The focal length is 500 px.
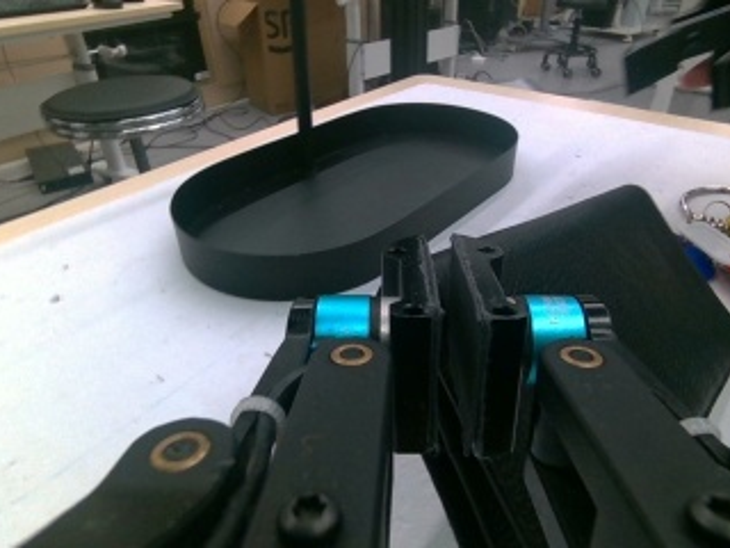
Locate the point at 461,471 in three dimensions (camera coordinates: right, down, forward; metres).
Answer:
(0.021, 0.042, 0.105)

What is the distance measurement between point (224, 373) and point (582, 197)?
0.948 feet

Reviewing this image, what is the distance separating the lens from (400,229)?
29.1 cm

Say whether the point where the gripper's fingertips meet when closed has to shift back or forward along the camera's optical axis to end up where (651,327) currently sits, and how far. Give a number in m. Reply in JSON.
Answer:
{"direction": "forward", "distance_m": 0.077}

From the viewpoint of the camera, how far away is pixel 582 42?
11.103 feet

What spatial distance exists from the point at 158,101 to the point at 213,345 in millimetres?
950

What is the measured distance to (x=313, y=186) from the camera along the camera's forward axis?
1.301 feet

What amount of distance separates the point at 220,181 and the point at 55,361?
6.51 inches

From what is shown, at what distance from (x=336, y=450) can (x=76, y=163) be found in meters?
2.280

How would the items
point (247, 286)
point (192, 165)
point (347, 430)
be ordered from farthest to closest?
point (192, 165), point (247, 286), point (347, 430)

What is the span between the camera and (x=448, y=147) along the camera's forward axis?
1.512 feet

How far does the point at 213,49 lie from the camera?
2687 mm

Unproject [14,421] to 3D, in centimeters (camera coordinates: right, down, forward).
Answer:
(-14.7, 6.2, 21.7)

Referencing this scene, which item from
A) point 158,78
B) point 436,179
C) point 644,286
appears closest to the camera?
point 644,286

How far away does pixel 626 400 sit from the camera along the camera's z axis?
0.062m

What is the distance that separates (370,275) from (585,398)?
22.4 cm

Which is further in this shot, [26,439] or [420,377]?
[26,439]

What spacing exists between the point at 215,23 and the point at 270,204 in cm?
270.3

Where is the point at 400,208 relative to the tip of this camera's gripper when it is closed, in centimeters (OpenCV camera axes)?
(1.0, -5.5, 24.8)

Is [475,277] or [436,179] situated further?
[436,179]

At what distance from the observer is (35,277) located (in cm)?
30.8

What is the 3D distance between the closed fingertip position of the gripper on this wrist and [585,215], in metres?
0.113

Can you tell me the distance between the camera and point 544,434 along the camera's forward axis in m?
0.077

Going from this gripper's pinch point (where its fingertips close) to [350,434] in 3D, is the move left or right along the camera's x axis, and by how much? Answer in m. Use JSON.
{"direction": "left", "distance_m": 0.018}

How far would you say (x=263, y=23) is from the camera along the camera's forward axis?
247.9cm

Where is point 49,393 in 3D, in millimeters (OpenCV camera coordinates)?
(-141, 54, 229)

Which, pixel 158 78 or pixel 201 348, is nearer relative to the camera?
pixel 201 348
